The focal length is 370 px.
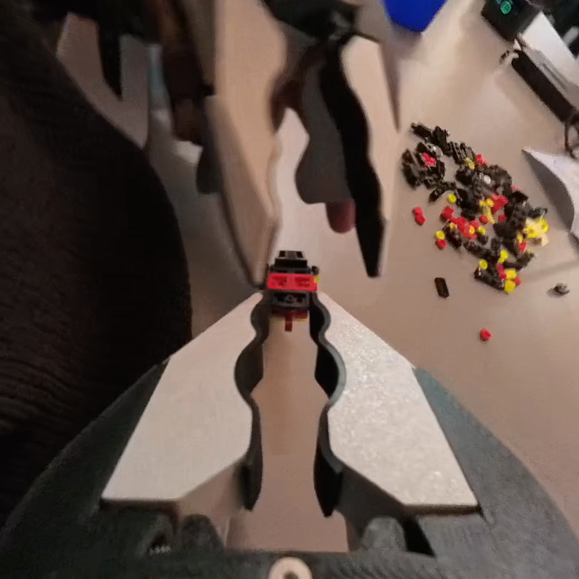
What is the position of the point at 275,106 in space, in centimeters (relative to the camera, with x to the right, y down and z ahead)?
(-0.7, -9.2, 20.1)

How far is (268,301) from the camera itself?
14.7 centimetres

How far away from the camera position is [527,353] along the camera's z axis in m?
0.29

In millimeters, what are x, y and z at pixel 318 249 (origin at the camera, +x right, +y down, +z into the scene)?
(21, -27, 267)

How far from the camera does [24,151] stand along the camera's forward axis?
0.489 feet

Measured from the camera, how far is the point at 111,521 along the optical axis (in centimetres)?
5.7

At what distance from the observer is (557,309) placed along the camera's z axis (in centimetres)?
33.1

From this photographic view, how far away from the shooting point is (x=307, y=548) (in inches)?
6.47

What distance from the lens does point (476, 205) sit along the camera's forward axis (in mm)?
355

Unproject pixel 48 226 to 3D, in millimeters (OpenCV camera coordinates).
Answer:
(-93, -23, 147)

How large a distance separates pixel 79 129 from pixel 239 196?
10.1 cm

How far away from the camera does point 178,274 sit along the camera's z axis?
189mm

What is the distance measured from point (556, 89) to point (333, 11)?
0.56 meters

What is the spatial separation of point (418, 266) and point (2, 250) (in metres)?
0.26

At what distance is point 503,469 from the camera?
0.07 meters

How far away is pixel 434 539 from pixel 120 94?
0.29 m
